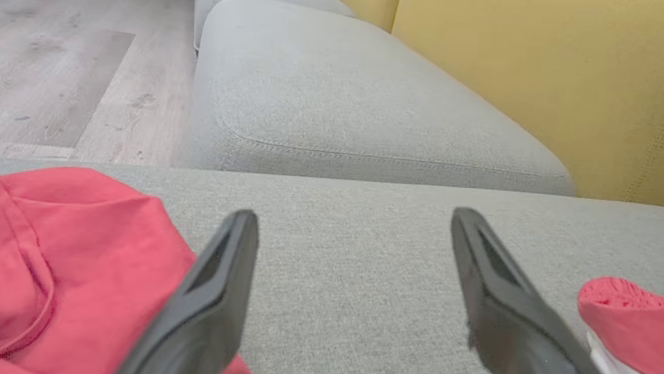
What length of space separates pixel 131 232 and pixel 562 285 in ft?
0.890

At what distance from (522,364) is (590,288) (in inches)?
8.21

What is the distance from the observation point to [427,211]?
0.396 meters

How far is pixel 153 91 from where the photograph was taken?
1556 mm

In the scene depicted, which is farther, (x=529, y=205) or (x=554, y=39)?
(x=554, y=39)

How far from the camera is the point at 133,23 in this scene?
2.275m

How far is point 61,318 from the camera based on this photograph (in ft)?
0.611

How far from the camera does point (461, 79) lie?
1.167 meters

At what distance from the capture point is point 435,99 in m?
0.791

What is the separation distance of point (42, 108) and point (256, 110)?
92.8 centimetres

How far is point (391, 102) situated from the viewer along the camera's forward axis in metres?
0.722

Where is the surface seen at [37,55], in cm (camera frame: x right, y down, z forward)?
(-97.9, -43.9, 163.1)

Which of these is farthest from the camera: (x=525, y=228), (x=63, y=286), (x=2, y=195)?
(x=525, y=228)

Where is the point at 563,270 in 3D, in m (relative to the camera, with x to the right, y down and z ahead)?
(0.168, 0.060, 0.346)

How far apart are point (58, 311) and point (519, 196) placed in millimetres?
420

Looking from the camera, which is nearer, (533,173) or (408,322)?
(408,322)

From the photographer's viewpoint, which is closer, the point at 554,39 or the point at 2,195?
the point at 2,195

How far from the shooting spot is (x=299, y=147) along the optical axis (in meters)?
0.595

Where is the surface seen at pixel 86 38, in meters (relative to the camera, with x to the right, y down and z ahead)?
(-0.957, -0.582, 1.918)

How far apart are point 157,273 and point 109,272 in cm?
2.3

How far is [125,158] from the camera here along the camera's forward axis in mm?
1131

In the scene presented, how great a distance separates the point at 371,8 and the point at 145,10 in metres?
1.409

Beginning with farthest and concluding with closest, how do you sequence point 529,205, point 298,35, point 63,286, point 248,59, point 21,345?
point 298,35
point 248,59
point 529,205
point 63,286
point 21,345
